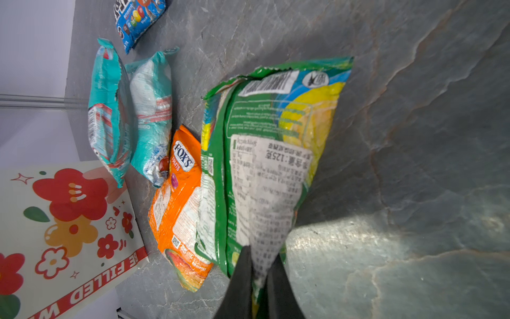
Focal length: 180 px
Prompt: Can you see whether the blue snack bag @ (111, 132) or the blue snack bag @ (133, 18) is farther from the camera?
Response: blue snack bag @ (133, 18)

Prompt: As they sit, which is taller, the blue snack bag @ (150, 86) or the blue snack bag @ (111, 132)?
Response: blue snack bag @ (111, 132)

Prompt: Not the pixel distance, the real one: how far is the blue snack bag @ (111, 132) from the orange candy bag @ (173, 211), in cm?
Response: 9.5

